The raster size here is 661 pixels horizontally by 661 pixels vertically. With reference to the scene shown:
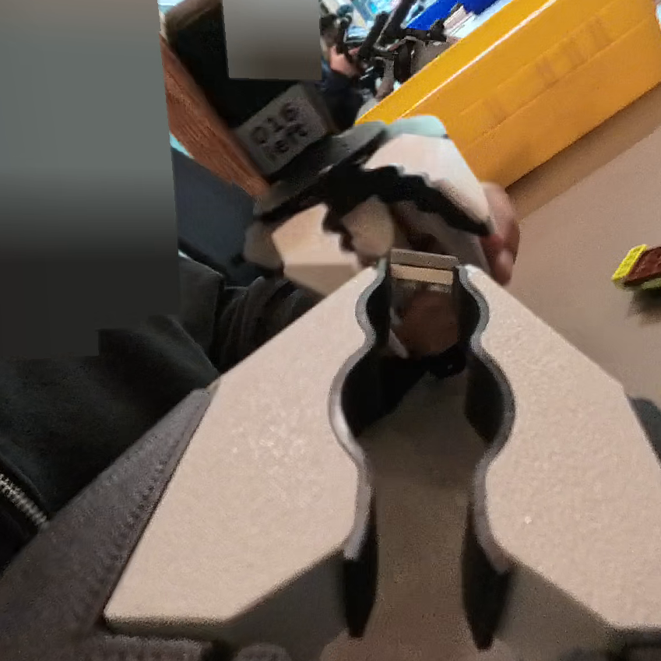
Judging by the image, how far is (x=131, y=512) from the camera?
8.0 centimetres

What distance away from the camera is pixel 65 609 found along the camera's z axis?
0.07m

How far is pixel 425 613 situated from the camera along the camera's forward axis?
0.739 ft

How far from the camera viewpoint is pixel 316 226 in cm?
23.8

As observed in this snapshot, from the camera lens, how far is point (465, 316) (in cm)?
12.3

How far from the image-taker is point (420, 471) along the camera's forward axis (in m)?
0.29

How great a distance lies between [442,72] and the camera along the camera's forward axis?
65.3cm

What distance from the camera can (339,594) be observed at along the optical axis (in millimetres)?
72

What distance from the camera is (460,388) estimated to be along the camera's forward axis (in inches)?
12.86
